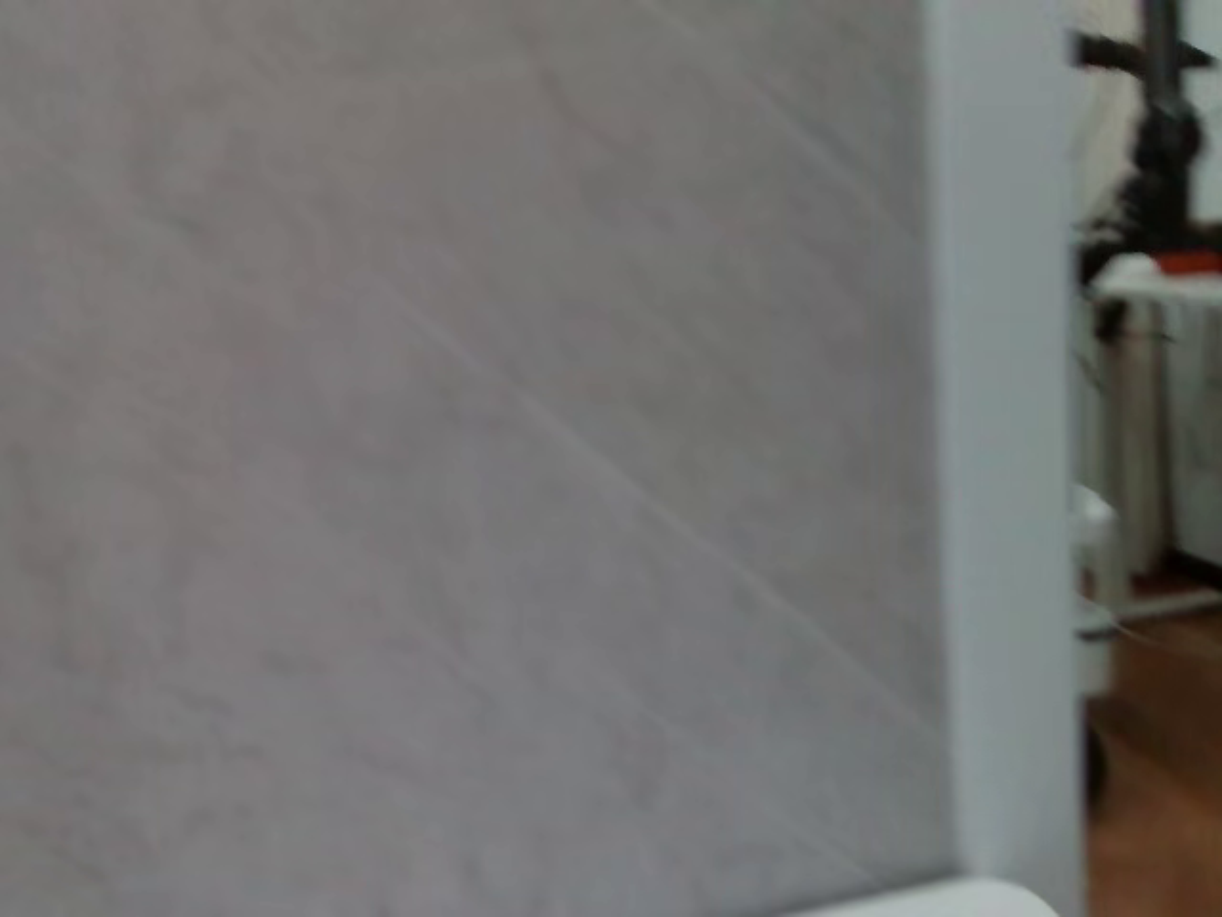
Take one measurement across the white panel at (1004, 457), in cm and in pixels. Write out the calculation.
Real size ≈ 6.1 cm
Edge pixels: (938, 459), (1070, 457)
Size in pixels = √((1070 − 938)² + (459 − 457)²) = 132 px
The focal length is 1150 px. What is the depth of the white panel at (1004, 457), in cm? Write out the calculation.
Depth = focal length × real size / size in pixels = 1150 × 6.1 / 132 = 53.1 cm
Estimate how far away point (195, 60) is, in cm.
44.0
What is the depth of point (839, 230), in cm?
49.2
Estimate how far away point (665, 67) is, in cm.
46.9
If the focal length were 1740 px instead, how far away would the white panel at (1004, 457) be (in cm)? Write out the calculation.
Depth = focal length × real size / size in pixels = 1740 × 6.1 / 132 = 80.4 cm
